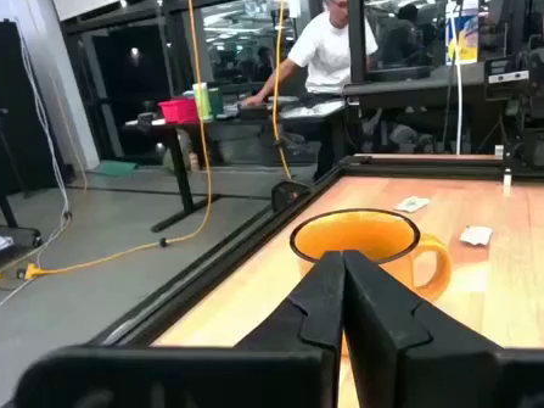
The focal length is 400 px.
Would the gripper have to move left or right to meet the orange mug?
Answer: Right
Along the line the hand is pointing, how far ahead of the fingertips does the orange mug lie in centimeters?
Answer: 25.5 cm
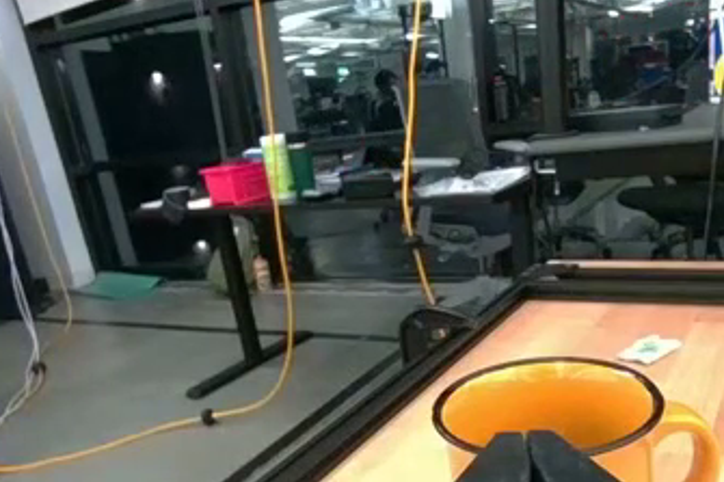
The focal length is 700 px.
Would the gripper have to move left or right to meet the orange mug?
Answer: Right
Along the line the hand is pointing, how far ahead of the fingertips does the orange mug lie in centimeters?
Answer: 25.6 cm
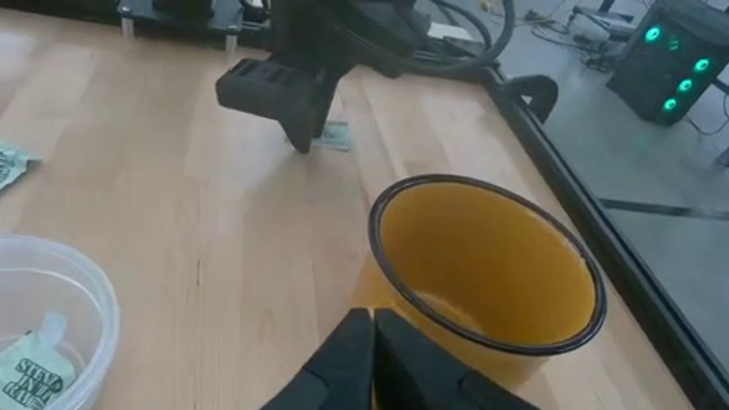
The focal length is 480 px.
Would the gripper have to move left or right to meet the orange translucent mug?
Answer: Right
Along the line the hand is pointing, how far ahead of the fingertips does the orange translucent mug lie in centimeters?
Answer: 16.2 cm
